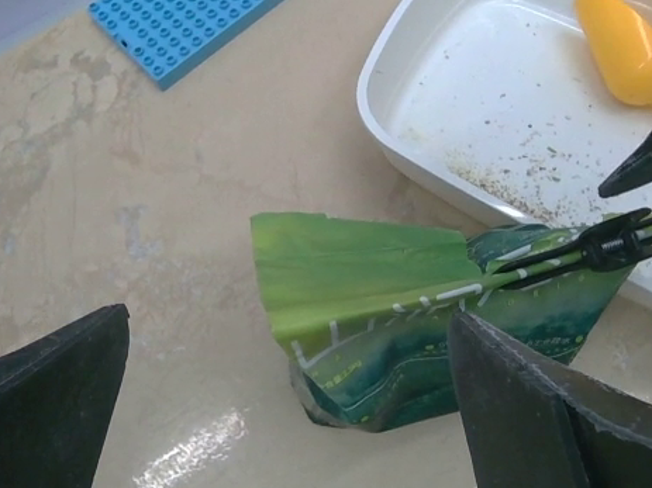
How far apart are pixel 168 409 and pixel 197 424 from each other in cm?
2.7

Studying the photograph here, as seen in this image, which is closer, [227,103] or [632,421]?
[632,421]

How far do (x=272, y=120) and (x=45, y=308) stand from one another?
262 millimetres

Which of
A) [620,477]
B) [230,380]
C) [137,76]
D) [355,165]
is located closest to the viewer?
[620,477]

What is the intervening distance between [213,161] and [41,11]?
0.276m

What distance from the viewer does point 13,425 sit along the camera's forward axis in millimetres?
90

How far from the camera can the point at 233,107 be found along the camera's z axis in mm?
524

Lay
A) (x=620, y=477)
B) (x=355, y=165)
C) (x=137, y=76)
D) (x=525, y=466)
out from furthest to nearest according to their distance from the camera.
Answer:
1. (x=137, y=76)
2. (x=355, y=165)
3. (x=525, y=466)
4. (x=620, y=477)

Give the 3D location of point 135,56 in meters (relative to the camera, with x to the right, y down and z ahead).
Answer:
(-0.186, -0.183, 0.526)

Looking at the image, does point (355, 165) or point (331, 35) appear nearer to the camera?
point (355, 165)

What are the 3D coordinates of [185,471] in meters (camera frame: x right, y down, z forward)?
(-0.108, 0.174, 0.421)

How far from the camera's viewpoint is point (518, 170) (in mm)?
485

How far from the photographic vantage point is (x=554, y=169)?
48.4cm

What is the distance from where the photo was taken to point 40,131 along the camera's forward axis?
1.724 ft

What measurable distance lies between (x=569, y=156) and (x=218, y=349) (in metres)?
0.348

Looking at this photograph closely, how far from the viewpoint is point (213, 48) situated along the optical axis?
0.540 m

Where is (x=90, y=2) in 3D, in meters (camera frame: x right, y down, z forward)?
(-0.255, -0.263, 0.578)

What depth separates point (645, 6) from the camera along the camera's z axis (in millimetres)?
488

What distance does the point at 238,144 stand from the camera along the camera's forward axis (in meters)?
0.511

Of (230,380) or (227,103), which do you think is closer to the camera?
(230,380)

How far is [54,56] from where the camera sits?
21.83 inches

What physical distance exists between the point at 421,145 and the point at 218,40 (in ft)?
0.746

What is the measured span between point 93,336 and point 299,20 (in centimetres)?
49.9
